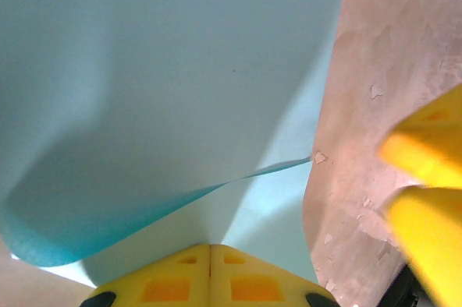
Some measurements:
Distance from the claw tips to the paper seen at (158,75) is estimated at 5.8 cm.
